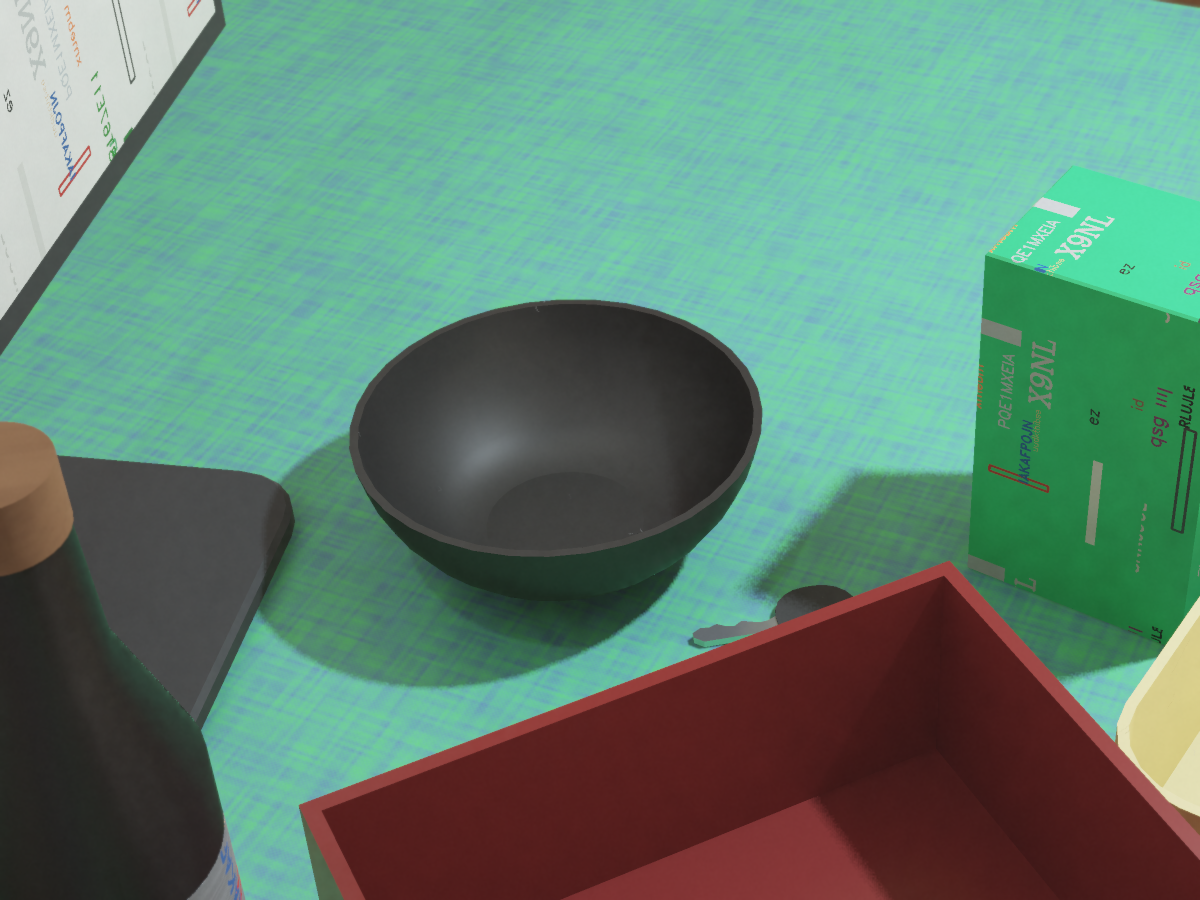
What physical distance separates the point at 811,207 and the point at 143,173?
11.71 inches

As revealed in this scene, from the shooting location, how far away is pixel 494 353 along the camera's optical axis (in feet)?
2.629

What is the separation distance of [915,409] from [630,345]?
110 millimetres

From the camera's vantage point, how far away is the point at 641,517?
0.775m

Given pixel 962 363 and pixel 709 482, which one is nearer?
pixel 709 482

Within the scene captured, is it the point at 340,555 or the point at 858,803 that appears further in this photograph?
the point at 340,555

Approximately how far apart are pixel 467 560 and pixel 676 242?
0.835ft

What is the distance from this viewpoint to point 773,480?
793 mm

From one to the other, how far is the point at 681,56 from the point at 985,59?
0.460 feet

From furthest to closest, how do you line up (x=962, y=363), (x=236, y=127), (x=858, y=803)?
(x=236, y=127)
(x=962, y=363)
(x=858, y=803)

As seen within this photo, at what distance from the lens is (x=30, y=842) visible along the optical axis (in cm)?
48.5

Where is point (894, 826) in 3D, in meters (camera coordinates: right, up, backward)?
(0.088, -0.112, -0.660)

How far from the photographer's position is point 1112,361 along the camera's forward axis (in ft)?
2.176

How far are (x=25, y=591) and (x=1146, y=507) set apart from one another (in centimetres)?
36.9

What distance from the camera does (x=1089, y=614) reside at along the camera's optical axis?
72.8 cm

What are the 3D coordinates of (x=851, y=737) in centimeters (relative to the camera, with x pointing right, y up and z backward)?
(7.5, -8.6, -66.2)

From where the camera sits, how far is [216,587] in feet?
2.466

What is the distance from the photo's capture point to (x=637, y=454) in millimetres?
797

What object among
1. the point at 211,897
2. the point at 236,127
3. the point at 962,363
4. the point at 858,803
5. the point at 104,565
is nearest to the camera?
the point at 211,897

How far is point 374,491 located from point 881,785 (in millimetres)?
189

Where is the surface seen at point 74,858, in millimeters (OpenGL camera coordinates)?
(-115, -90, -486)

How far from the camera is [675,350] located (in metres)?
0.790
